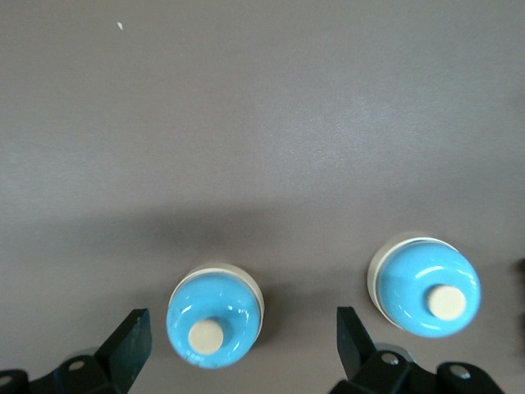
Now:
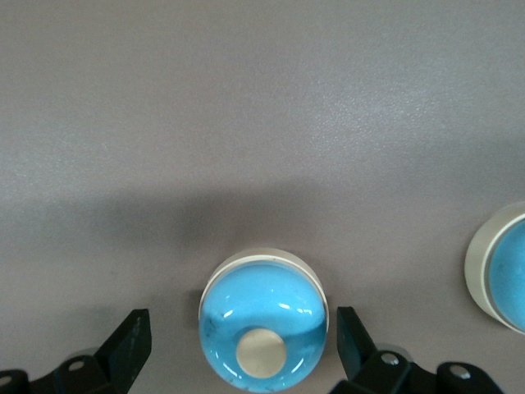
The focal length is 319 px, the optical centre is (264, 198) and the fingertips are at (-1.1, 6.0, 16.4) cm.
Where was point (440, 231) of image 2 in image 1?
[348, 253]
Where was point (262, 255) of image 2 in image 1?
[216, 268]
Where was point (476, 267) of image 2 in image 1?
[371, 280]
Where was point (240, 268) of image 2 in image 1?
[198, 277]
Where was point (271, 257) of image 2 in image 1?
[223, 269]
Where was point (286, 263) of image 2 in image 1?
[232, 275]
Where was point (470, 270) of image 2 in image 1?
[369, 282]
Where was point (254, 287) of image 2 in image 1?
[207, 291]
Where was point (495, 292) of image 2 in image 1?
[382, 299]
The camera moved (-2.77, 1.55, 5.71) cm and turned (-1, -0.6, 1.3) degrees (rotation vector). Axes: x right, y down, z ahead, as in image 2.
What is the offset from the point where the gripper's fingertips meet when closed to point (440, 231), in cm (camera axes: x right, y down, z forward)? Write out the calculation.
Match in image 1: (348, 253)
Lens distortion: small
Without the rotation = (348, 253) rotated by (1, 0.6, -1.3) degrees = (353, 245)
Shift in x = 353 - 440 = -87 px
Pixels from centre = 353 - 264 = 89 px
Depth = (focal length * move right - pixels from centre * move ahead) / shift = (319 * (-2.77) - 89 * 5.71) / (-87) = (-883.63 - 508.19) / (-87) = -1391.82 / (-87) = 16.0 cm
Right of the camera = (x - centre x) * depth / focal length = (440 - 264) * 16.0 / 319 = 8.8 cm
Down from the camera = (y - centre y) * depth / focal length = (231 - 198) * 16.0 / 319 = 1.7 cm
Offset = (right, down, depth) - fingertips = (8.8, 1.7, 16.0) - (-1.1, 6.0, 16.4) = (9.9, -4.3, -0.4) cm
Between the fingers? no
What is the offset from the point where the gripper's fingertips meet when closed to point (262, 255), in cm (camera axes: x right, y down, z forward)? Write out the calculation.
Match in image 1: (216, 268)
Lens distortion: small
Without the rotation = (216, 268) rotated by (1, 0.6, -1.3) degrees = (221, 263)
Shift in x = 221 - 262 = -41 px
Pixels from centre = 221 - 264 = -43 px
Depth = (focal length * move right - pixels from centre * move ahead) / shift = (319 * (-2.77) - (-43) * 5.71) / (-41) = (-883.63 - (-245.53)) / (-41) = -638.1 / (-41) = 15.6 cm
Right of the camera = (x - centre x) * depth / focal length = (262 - 264) * 15.6 / 319 = -0.1 cm
Down from the camera = (y - centre y) * depth / focal length = (255 - 198) * 15.6 / 319 = 2.8 cm
Offset = (right, down, depth) - fingertips = (-0.1, 2.8, 15.6) - (-1.1, 6.0, 16.4) = (1.0, -3.2, -0.8) cm
Between the fingers? no
